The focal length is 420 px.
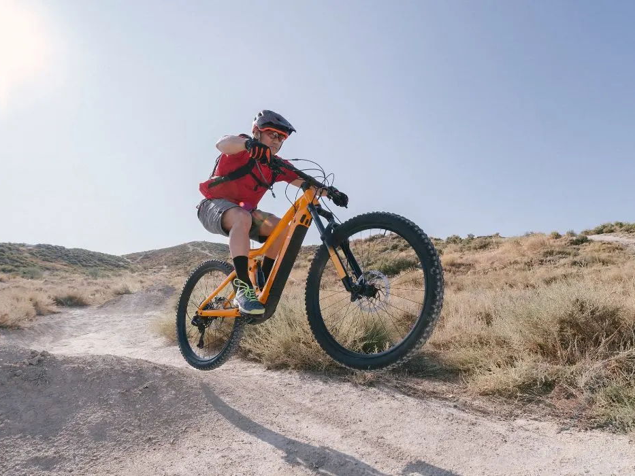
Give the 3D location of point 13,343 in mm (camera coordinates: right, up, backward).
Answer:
(-6316, -2185, -8743)

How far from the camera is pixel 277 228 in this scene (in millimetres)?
3896

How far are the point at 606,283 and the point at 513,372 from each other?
5203 millimetres

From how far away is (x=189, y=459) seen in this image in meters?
2.58

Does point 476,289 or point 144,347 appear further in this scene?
point 476,289

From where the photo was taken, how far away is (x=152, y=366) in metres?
3.81

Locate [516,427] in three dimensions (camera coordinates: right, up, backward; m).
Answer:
(1.50, -1.43, -3.13)

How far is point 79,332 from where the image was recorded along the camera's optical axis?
11306 millimetres

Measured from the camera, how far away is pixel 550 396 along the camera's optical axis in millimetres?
3650

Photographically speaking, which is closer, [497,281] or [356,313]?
[356,313]

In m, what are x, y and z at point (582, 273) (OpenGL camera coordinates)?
(8.20, -1.08, -12.78)

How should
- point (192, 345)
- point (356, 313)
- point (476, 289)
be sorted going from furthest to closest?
point (476, 289), point (192, 345), point (356, 313)

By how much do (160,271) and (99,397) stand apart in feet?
184

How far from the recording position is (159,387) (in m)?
3.46

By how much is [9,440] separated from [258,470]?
1.51 meters

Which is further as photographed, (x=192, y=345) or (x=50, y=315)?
(x=50, y=315)

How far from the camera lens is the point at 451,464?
259cm

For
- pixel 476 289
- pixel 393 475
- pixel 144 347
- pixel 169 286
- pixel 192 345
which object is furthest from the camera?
pixel 169 286

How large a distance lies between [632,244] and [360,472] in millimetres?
22294

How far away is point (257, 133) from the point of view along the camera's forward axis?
158 inches

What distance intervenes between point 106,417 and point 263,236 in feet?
6.70

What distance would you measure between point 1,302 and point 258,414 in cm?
1089

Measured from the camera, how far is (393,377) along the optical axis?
4.43 meters
